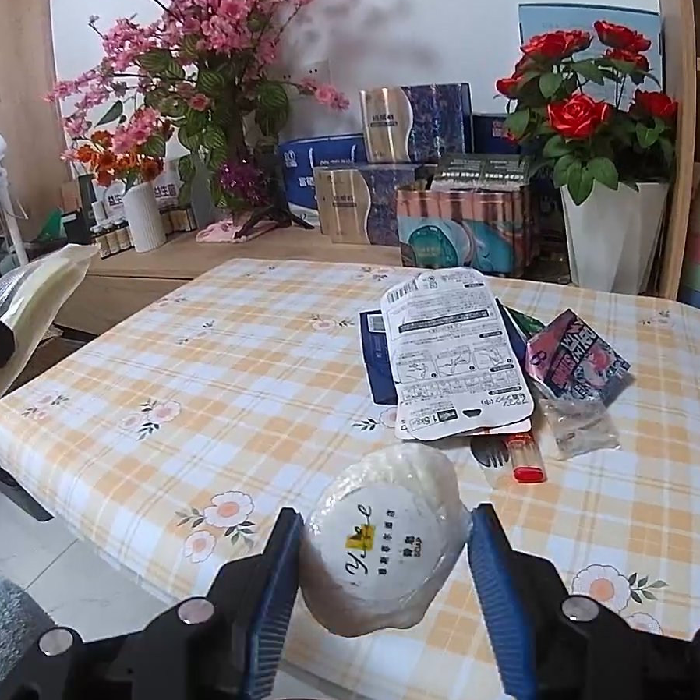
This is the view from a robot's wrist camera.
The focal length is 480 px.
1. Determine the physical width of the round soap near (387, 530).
About 4 cm across.
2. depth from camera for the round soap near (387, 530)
Around 11 cm.
